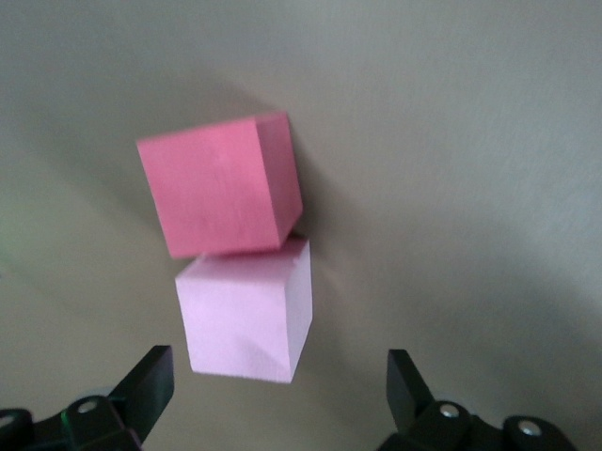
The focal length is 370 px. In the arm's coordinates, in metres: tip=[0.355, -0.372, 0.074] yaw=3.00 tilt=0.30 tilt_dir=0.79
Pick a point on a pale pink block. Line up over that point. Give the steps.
Pale pink block: pixel (245, 304)
Where the gripper would land: (294, 329)
Offset right in the image ≈ -0.024 m
Offset up in the image ≈ 0.017 m
Image right, in the arm's axes = (cos(yaw), sin(yaw)) = (cos(3.00), sin(3.00)) = (-0.990, 0.141)
Image up, in the arm's axes = (-sin(yaw), cos(yaw)) = (-0.141, -0.990)
Move = offset right · image right + offset up · image up = -0.024 · (-0.990, 0.141) + 0.017 · (-0.141, -0.990) = (0.021, -0.020) m
New position = tip + move = (0.355, -0.372) + (0.021, -0.020) = (0.376, -0.392) m
Length of the move = √(0.021² + (-0.020)²) = 0.029 m
Lined up before the move (within 0.02 m)? 0.029 ≥ 0.02, so no
